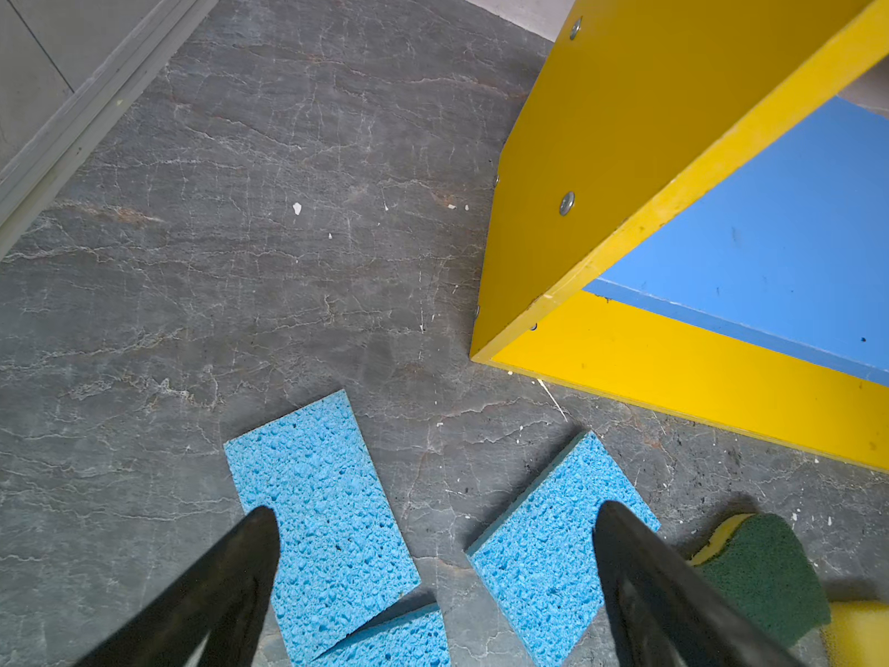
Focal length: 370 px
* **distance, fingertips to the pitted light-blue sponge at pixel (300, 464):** 15.9 cm
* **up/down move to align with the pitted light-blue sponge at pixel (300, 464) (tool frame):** Down: 8.8 cm
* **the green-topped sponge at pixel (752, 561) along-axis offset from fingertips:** 9.9 cm
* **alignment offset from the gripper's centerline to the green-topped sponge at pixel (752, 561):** Right: 22.0 cm, then down: 17.2 cm
